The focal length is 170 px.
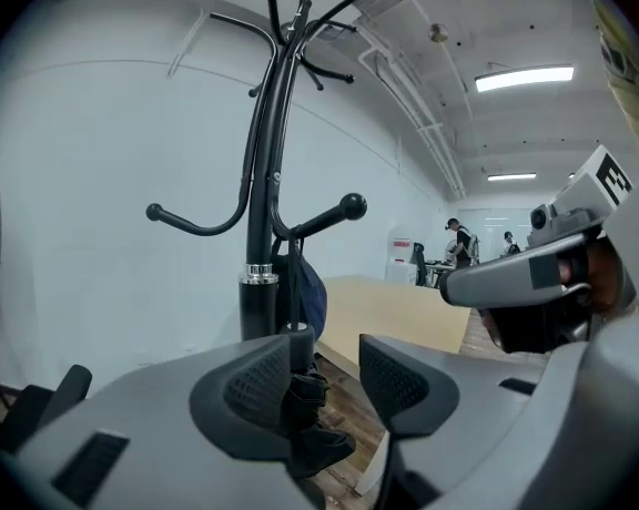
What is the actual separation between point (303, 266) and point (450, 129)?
519.0 centimetres

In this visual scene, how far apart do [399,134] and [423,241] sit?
229.0 cm

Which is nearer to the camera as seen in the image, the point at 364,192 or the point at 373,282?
the point at 373,282

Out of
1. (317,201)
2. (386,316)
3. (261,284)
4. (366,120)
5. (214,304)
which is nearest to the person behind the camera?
(261,284)

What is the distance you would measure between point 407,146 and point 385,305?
11.367ft

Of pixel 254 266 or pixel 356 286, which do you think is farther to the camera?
pixel 356 286

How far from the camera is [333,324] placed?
61.9cm

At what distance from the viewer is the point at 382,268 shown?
7.394ft

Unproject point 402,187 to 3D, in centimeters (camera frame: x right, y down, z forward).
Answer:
(143.1, -117.6, 262.0)

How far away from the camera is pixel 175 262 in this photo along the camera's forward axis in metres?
0.809

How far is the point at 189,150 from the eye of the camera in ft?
2.584

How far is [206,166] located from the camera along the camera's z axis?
0.876 meters

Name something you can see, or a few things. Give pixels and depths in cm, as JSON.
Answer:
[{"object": "coat stand", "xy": [262, 195], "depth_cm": 19.7}]

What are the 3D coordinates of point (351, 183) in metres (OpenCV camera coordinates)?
(0.345, -0.794, 1.752)

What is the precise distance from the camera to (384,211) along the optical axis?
7.351ft

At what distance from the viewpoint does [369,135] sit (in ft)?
6.483

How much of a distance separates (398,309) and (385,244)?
65.95 inches

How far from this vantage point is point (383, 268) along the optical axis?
2.278 m
